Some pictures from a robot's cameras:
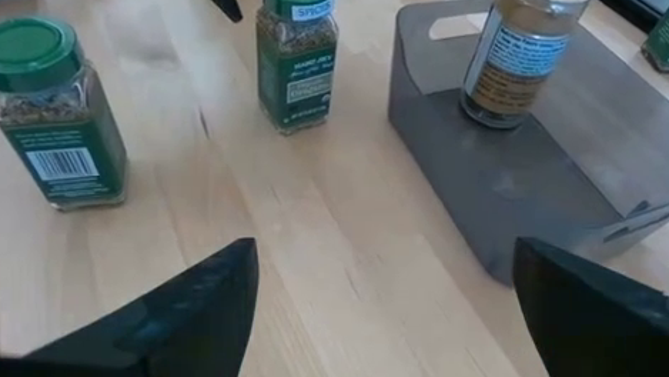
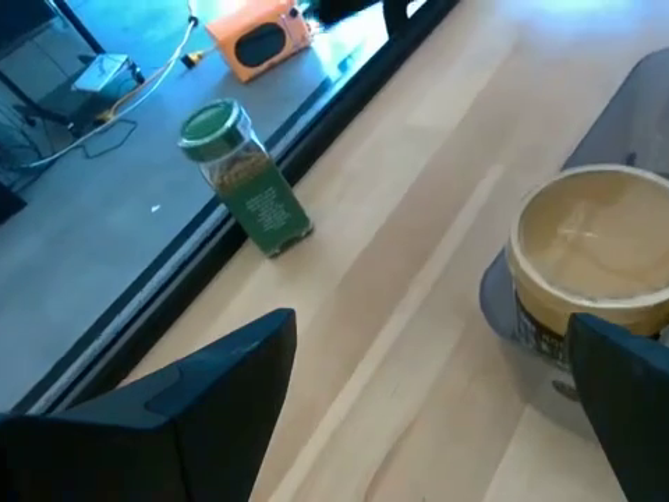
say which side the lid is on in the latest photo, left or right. left
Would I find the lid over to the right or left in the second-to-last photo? left
